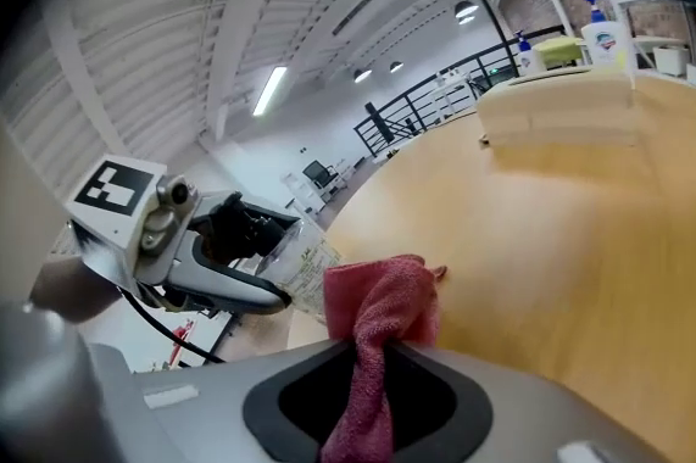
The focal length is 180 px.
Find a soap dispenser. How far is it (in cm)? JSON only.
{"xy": [296, 263], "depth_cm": 13.1}
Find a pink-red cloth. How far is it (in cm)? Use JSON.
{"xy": [369, 307], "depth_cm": 10.8}
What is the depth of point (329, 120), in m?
4.244
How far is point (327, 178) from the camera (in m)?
4.090
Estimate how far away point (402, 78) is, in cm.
395.5
